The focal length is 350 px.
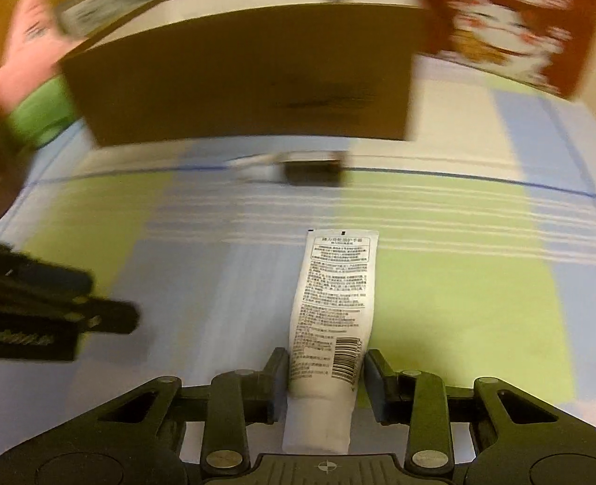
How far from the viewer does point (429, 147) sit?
0.272 m

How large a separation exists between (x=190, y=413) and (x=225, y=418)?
0.019 meters

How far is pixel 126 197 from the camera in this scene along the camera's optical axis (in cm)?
28.3

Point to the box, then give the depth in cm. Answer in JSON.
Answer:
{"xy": [243, 75], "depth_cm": 25.7}

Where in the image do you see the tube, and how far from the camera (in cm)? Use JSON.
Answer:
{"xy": [332, 305], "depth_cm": 15.7}

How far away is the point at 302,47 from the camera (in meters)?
0.230

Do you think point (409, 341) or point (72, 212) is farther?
point (72, 212)

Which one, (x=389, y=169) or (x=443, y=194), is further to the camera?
(x=389, y=169)

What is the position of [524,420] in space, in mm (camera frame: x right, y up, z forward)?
(54, -42, 63)

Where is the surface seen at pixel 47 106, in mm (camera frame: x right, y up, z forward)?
(-335, 186, 352)

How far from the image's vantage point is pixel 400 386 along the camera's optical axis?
3.64 inches

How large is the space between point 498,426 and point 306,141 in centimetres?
26.8

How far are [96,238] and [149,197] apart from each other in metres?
0.056

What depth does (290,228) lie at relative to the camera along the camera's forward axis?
0.765ft

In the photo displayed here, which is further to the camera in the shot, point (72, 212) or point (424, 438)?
point (72, 212)

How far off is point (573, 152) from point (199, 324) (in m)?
0.362

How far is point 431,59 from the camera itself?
0.391m

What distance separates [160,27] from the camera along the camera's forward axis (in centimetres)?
22.5

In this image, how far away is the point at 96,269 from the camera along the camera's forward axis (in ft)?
0.770
